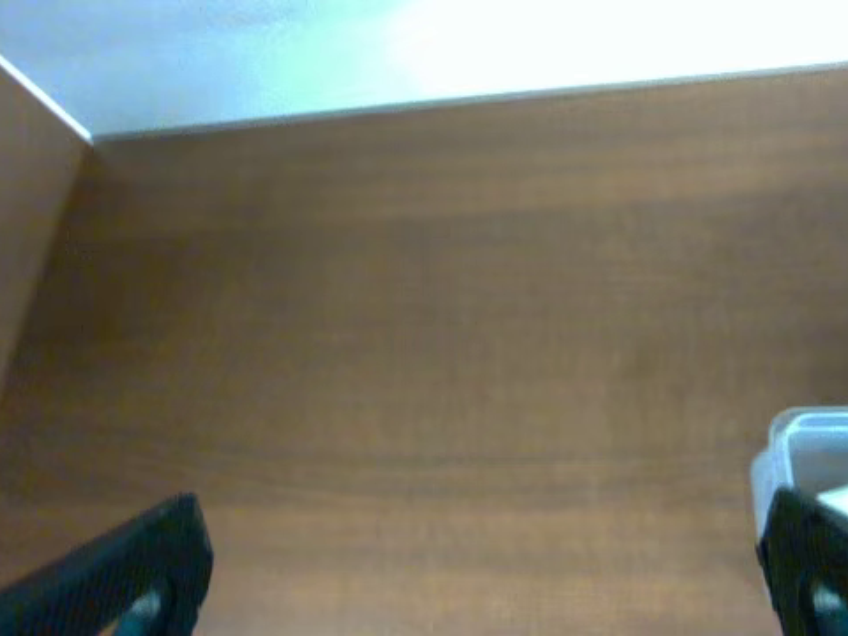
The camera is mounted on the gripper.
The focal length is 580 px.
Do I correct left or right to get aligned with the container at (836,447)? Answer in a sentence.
To grasp the container at (836,447), the jaws have to slide right.
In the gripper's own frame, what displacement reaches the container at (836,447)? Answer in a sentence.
The hand-frame displacement from the fingertips to the container at (836,447) is 25.9 cm right, 20.3 cm down and 27.3 cm forward.
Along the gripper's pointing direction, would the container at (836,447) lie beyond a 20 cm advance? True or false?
true
